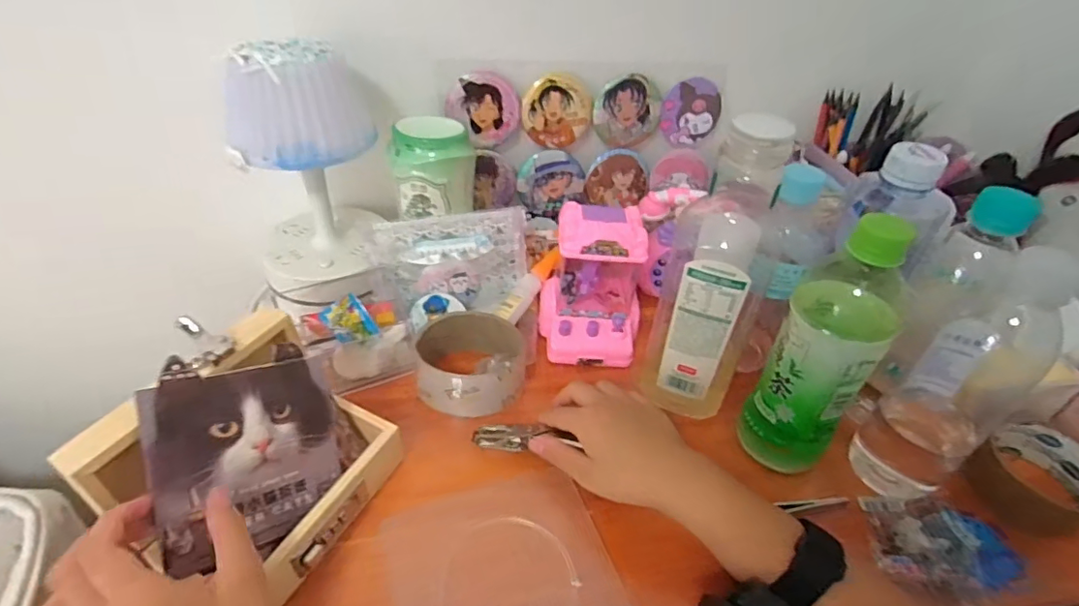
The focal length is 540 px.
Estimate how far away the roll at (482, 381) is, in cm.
47.3
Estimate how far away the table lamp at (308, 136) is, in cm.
48.5
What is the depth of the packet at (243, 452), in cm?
34.3
